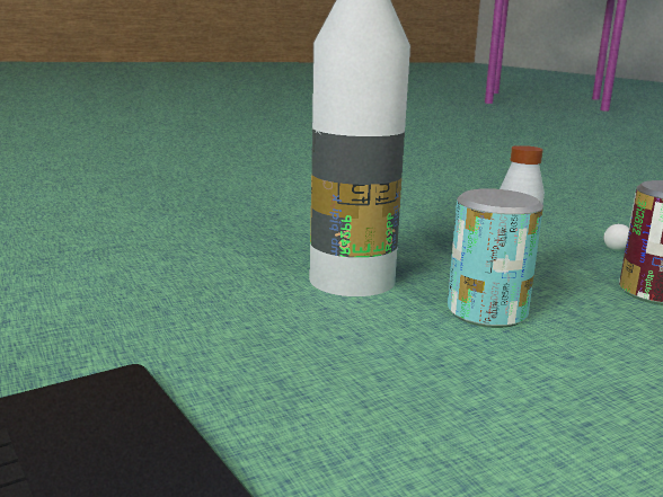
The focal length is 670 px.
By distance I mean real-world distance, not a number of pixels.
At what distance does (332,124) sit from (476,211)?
151 mm

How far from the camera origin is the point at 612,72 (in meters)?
2.164

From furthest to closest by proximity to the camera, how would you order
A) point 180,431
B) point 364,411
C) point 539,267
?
1. point 539,267
2. point 364,411
3. point 180,431

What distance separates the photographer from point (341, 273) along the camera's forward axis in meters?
0.642

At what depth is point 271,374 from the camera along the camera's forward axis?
19.70 inches

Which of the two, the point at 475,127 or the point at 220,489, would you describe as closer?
the point at 220,489

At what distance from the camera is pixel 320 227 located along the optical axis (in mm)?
641

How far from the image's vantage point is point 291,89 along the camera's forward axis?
2.545 meters

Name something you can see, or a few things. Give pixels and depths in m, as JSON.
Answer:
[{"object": "ball", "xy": [616, 237], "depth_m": 0.787}]

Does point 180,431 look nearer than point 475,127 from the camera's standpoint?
Yes

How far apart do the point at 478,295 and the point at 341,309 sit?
4.96 inches

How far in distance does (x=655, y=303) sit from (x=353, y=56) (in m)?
0.376

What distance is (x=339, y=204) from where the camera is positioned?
24.44 inches

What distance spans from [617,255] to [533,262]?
0.867 feet

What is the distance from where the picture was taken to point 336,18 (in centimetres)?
58.6

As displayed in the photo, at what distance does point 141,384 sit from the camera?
1.505 ft

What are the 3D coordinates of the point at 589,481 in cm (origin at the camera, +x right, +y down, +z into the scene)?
(15.2, 13.8, 39.1)

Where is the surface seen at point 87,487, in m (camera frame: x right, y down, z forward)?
(-0.130, 0.128, 0.358)
